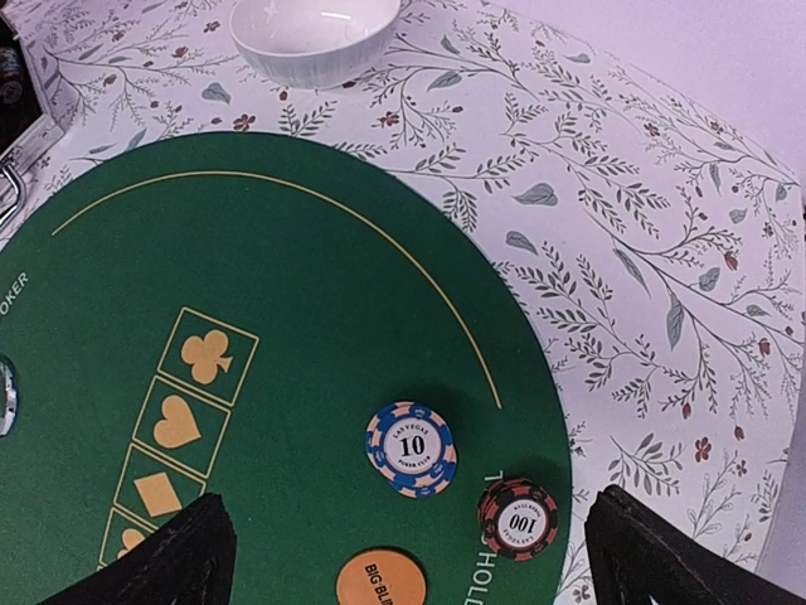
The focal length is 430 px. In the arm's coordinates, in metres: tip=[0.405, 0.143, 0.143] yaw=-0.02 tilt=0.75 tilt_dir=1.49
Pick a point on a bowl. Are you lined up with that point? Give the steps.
Bowl: pixel (300, 43)
Spot straight below the gripper: (397, 475)
Error right in the picture ≈ -0.069 m
Error up in the picture ≈ 0.291 m
Picture right, in the arm's axes = (cos(yaw), sin(yaw)) = (cos(-0.02), sin(-0.02)) = (1.000, -0.020)
Picture up, in the arm's axes = (-sin(yaw), cos(yaw)) = (0.020, 1.000)
Move = error right * picture right + error up * picture up = -0.069 * (1.000, -0.020) + 0.291 * (0.020, 1.000) = (-0.063, 0.292) m
New position = tip + move = (0.405, 0.143) + (-0.063, 0.292) = (0.342, 0.435) m
Length of the move = sqrt((-0.063)^2 + 0.292^2) = 0.299 m
Lined up (within 0.02 m)? 0.299 >= 0.02, so no
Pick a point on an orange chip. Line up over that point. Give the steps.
Orange chip: pixel (379, 576)
Spot straight below the gripper: (397, 475)
Error right in the picture ≈ -0.011 m
Error up in the picture ≈ -0.059 m
Picture right, in the arm's axes = (cos(yaw), sin(yaw)) = (cos(-0.02), sin(-0.02)) = (1.000, -0.020)
Picture up, in the arm's axes = (-sin(yaw), cos(yaw)) = (0.020, 1.000)
Move = error right * picture right + error up * picture up = -0.011 * (1.000, -0.020) + (-0.059) * (0.020, 1.000) = (-0.012, -0.059) m
New position = tip + move = (0.405, 0.143) + (-0.012, -0.059) = (0.393, 0.084) m
Length of the move = sqrt((-0.012)^2 + (-0.059)^2) = 0.060 m
Lined up before the move (within 0.02 m)? 0.060 >= 0.02, so no
